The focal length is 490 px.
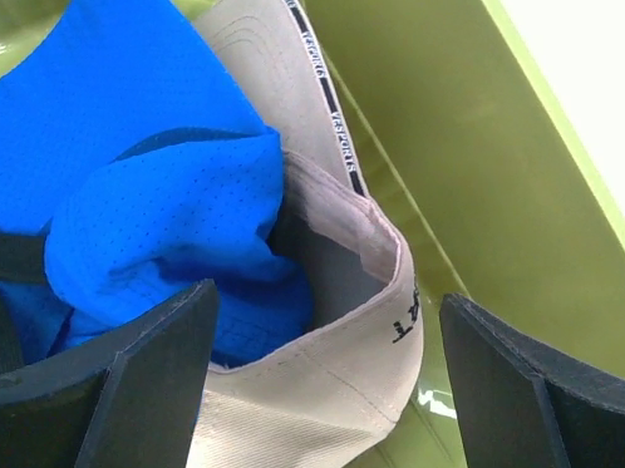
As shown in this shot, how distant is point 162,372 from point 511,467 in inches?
2.89

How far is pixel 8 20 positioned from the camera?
252mm

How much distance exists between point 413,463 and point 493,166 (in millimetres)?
194

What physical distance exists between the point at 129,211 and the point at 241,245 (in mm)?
39

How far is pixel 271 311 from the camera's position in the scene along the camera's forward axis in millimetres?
194

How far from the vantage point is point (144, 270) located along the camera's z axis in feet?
0.55

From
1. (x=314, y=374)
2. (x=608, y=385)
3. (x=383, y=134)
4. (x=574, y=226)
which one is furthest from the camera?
(x=383, y=134)

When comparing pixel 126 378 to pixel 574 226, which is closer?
pixel 126 378

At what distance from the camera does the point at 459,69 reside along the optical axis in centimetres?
18.5

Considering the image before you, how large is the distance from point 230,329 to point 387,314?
0.06 metres

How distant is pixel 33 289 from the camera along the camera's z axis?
0.22 m

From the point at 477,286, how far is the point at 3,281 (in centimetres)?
22.5

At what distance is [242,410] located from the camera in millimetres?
169

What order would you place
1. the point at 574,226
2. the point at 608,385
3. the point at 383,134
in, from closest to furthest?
1. the point at 608,385
2. the point at 574,226
3. the point at 383,134

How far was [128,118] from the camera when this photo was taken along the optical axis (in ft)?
0.73

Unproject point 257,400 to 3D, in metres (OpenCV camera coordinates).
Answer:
(-0.018, 0.054, 0.159)

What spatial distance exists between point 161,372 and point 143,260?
0.217 feet

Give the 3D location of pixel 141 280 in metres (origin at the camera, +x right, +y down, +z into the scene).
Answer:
(-0.058, 0.016, 0.168)

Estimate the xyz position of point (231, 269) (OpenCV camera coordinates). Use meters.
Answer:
(-0.030, 0.013, 0.181)

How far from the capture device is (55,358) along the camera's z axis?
0.09 metres

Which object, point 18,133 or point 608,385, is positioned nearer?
point 608,385

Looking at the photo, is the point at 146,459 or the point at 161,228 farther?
the point at 161,228

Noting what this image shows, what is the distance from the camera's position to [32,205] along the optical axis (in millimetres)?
233
